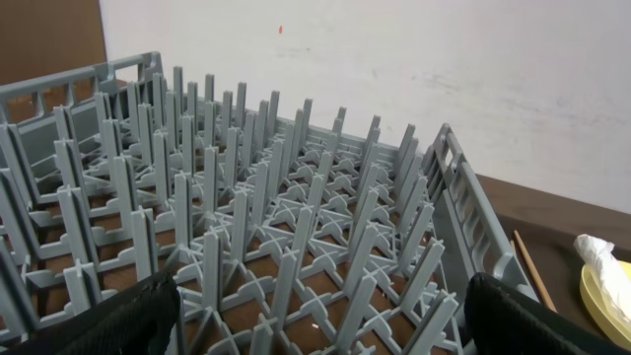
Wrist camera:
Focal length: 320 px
What is the depth gap between the gripper fingertips and the grey dish rack at (261, 186), along the approach direction only, in cm?
Answer: Moving straight along its axis, the tool tip reaches the level of the grey dish rack at (261, 186) after 20.4cm.
You're trying to reach the grey dish rack at (261, 186). Move left or right?
Answer: With respect to the fingers, the grey dish rack at (261, 186) is located on the left.
